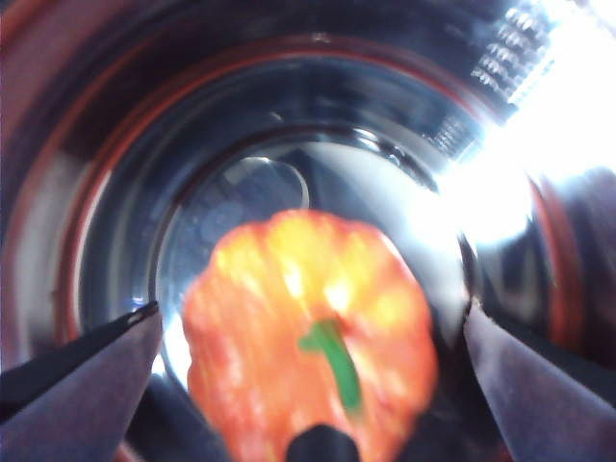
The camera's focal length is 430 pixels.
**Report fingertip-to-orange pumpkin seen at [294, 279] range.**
0.030 m

